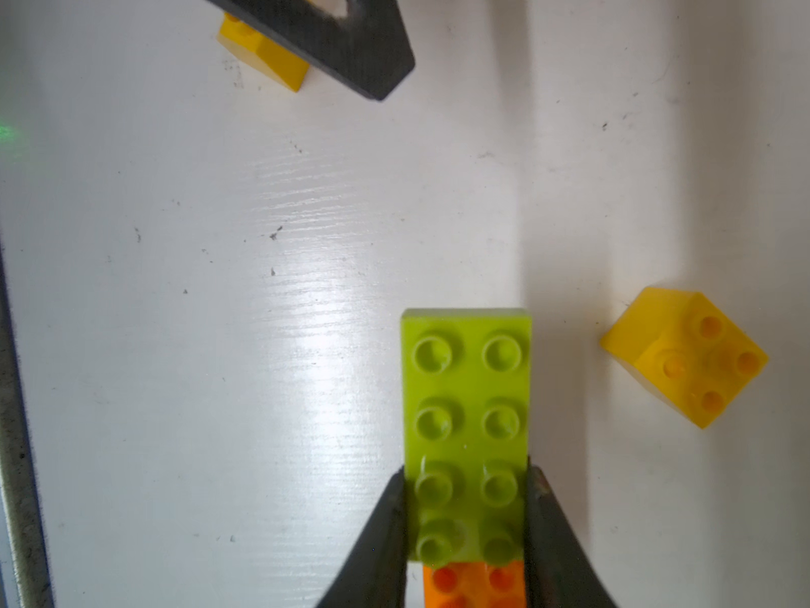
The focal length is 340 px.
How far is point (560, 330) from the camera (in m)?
0.156
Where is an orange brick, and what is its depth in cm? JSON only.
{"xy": [472, 583], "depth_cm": 8.8}
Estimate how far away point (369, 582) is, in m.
0.063
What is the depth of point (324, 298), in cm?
15.8
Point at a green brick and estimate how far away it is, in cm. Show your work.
Position in the image: (464, 378)
Endpoints: (465, 310), (467, 562)
Size in pixels = √((467 - 465)² + (562 - 310)²) = 252 px
Real size ≈ 5.8 cm
Depth = focal length × real size / size in pixels = 340 × 5.8 / 252 = 7.8 cm
